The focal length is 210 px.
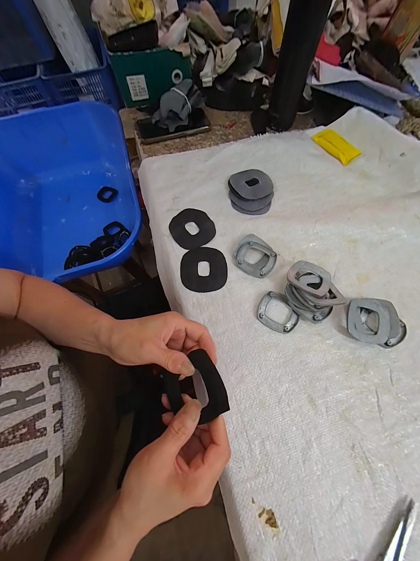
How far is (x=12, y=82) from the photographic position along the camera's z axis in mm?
1264

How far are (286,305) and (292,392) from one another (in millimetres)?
122

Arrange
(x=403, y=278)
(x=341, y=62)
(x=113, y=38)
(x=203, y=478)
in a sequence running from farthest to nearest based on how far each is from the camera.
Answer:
(x=341, y=62)
(x=113, y=38)
(x=403, y=278)
(x=203, y=478)

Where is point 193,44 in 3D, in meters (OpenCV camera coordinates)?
(-0.042, -0.611, 0.551)

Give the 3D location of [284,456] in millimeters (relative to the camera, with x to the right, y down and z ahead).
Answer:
(91, 217, 248)

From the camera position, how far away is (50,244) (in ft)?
2.220

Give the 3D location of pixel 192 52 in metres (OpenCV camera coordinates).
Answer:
(-0.044, -0.583, 0.544)

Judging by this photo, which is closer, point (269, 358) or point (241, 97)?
point (269, 358)

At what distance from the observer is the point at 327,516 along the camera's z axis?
226 millimetres

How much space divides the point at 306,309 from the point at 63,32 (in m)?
1.951

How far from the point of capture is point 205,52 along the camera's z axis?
0.588 m

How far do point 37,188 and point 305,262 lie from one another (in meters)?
0.930

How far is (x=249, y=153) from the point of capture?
465 millimetres

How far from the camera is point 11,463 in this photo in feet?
0.537

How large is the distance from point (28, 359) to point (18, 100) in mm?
1986

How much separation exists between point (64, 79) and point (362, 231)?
184.9 centimetres

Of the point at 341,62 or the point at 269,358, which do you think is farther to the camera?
the point at 341,62

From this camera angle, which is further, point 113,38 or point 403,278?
point 113,38

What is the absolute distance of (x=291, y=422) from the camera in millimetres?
262

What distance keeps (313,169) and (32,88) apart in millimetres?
1835

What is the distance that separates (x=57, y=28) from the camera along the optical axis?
1181 mm

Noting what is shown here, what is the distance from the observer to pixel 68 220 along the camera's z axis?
28.22 inches

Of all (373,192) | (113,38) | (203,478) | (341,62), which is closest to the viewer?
(203,478)
